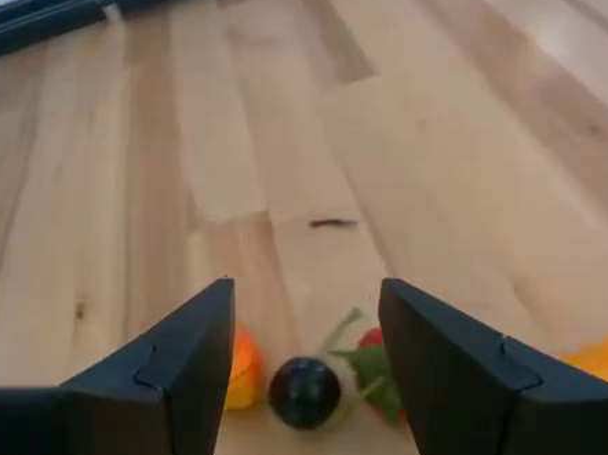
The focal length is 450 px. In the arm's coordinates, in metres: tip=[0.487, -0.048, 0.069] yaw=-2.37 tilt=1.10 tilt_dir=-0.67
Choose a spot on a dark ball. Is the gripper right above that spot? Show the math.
Dark ball: pixel (304, 389)
Going straight down, the gripper lands at: (356, 404)
Gap right in the image ~ -0.015 m
Gap up in the image ~ -0.002 m
Image right, in the arm's axes = (cos(yaw), sin(yaw)) = (cos(-2.37), sin(-2.37)) = (-0.717, -0.697)
Image up, in the arm's axes = (-sin(yaw), cos(yaw)) = (0.697, -0.717)
Move = gap right * image right + gap up * image up = -0.015 * (-0.717, -0.697) + (-0.002) * (0.697, -0.717) = (0.009, 0.012) m
Goal = tip + move = (0.487, -0.048) + (0.009, 0.012) = (0.496, -0.036) m
Length of the move = sqrt(0.009**2 + 0.012**2) = 0.015 m
Lined up (within 0.02 m)? 0.015 < 0.02, so yes
